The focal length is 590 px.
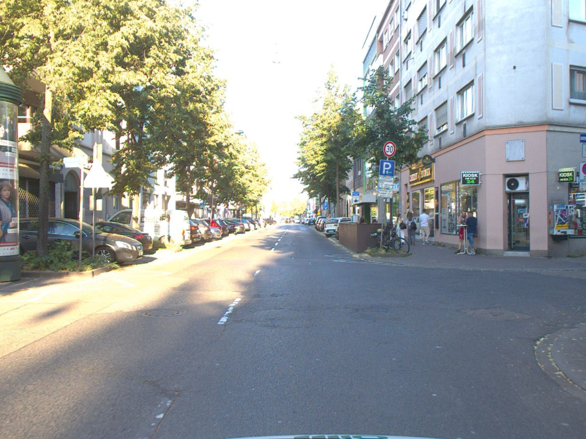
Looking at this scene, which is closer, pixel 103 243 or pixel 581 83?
pixel 103 243

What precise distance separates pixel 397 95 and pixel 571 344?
114ft

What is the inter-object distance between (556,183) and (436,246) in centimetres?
826

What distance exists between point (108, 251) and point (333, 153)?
3412 centimetres

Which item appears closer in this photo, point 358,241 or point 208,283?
point 208,283

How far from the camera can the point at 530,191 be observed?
68.7 ft

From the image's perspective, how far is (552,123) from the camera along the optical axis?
816 inches

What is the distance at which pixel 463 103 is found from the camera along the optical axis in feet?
84.9

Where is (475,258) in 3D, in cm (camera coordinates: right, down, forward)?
(658, 135, 2114)

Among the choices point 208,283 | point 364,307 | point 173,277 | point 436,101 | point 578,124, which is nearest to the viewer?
point 364,307

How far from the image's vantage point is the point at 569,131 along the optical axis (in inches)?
830

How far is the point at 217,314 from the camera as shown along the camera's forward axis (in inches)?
374

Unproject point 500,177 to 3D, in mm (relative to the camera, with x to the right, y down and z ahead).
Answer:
(7654, -1474, 21650)

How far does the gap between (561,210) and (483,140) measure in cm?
377

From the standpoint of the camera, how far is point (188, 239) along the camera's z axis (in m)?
29.7

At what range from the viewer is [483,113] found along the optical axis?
22213mm

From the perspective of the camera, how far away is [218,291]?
12.8 metres

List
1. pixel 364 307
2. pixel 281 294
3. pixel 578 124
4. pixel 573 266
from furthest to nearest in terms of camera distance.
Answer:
pixel 578 124, pixel 573 266, pixel 281 294, pixel 364 307

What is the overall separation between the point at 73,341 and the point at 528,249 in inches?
725

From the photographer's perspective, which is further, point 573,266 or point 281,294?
point 573,266

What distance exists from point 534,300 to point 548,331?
3129mm

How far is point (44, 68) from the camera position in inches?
703

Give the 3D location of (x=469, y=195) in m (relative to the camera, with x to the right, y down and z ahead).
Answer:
(7.73, -0.99, 25.70)
